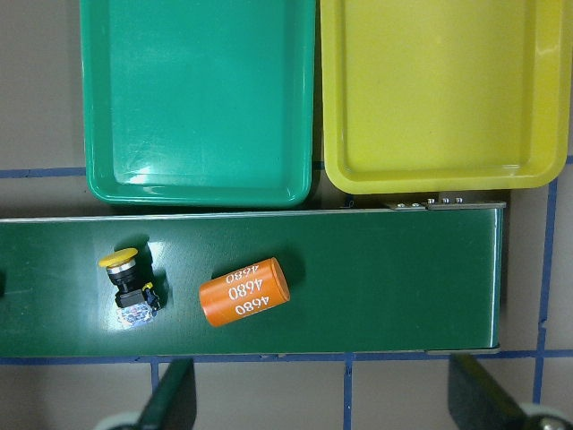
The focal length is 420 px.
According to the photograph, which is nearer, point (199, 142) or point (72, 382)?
point (199, 142)

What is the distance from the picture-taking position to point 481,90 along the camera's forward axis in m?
0.469

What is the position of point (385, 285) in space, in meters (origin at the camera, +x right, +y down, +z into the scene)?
(0.101, 0.073, 0.433)

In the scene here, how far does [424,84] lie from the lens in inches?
18.48

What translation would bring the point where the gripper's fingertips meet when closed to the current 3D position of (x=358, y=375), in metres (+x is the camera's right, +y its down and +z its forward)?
(0.076, 0.144, 0.362)

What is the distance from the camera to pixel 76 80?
47.7 centimetres

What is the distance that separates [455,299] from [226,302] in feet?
0.776

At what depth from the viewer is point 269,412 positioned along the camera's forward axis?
1.748ft

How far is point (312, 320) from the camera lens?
1.446 feet

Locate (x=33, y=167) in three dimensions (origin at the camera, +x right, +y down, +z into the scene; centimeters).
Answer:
(-30.3, -5.6, 49.3)

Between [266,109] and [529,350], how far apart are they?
17.20 inches

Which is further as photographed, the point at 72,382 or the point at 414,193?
the point at 72,382

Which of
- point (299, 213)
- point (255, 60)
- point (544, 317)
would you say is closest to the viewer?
point (299, 213)

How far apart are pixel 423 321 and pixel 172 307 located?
0.265 metres

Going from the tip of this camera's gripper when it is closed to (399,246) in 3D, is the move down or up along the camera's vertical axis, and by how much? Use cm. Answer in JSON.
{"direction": "up", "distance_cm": 2.5}

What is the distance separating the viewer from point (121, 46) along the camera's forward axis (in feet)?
1.531

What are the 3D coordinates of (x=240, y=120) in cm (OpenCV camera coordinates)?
(-5.5, -10.9, 47.8)

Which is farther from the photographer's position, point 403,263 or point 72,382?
point 72,382

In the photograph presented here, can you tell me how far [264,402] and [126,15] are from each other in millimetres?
489

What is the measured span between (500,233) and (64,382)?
1.808 feet

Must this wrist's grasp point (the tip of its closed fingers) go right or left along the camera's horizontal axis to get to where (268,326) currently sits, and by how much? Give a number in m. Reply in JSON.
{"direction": "left", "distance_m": 0.033}

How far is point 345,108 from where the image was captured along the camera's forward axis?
1.548 ft

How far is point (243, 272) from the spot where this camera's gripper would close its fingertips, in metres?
0.261

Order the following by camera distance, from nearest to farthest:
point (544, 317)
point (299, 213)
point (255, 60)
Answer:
1. point (299, 213)
2. point (255, 60)
3. point (544, 317)

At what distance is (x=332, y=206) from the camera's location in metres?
0.493

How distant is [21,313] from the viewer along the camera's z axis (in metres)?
0.446

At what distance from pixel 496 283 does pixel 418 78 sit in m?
0.238
